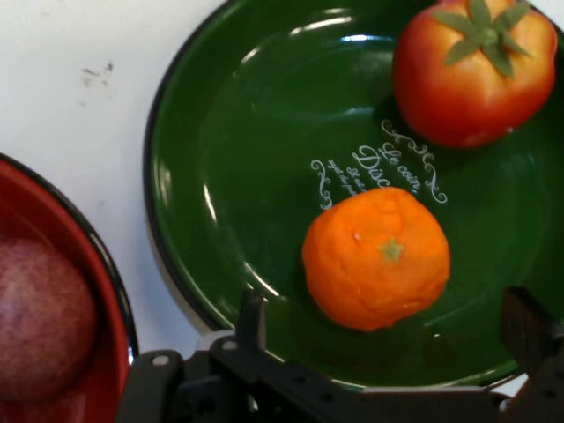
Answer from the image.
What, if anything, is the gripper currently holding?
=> Nothing at present
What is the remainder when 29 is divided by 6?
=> The remainder is 5.
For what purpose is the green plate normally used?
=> It is normally used for serving or holding food.
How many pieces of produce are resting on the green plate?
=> There are two pieces of produce on the green plate.
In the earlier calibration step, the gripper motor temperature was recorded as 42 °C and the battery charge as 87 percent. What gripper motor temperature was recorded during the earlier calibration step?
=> The recorded gripper motor temperature was 42 °C.
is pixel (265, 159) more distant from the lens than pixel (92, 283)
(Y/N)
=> Y
